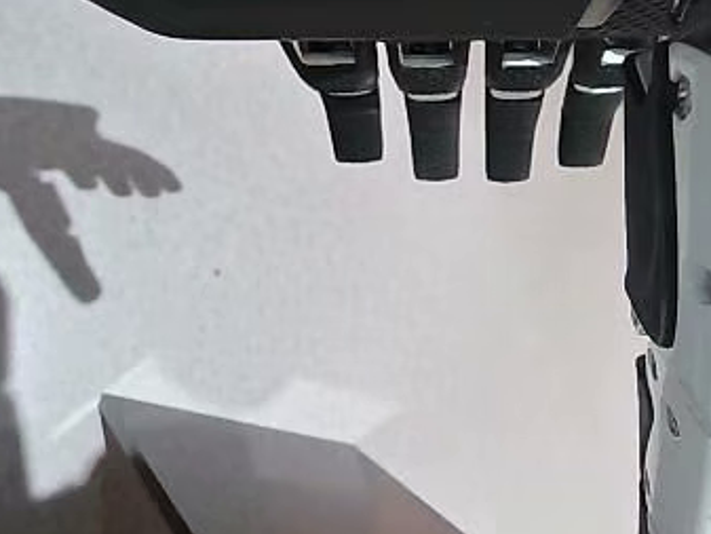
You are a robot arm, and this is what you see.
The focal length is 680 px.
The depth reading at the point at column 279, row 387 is 0.716 m.
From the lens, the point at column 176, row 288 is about 0.658 m away.
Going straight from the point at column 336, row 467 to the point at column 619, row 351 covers 0.529 m.
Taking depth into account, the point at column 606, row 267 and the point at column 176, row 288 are 0.609 m apart.
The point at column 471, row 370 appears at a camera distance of 0.843 m.
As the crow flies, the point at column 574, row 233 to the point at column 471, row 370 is 0.255 m.
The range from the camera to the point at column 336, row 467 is 0.659 m.
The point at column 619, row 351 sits 0.988 m from the camera.
